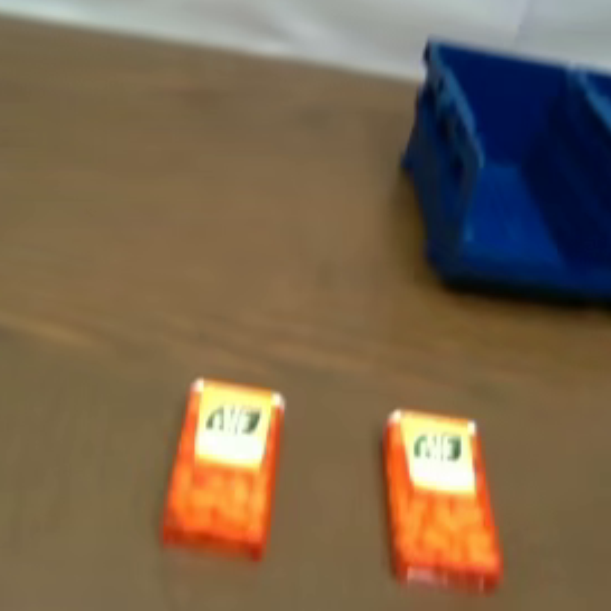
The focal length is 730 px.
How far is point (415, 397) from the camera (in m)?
0.326
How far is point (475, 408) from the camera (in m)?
0.327
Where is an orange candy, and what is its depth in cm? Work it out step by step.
Location: (222, 473)
Edge pixels: (211, 548), (239, 387)
Size in the image = √((239 − 211)² + (548 − 387)²) = 163 px
True size ≈ 6.4 cm
Depth = focal length × true size ÷ size in the image = 730 × 6.4 ÷ 163 = 28.7 cm
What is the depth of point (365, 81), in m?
0.594
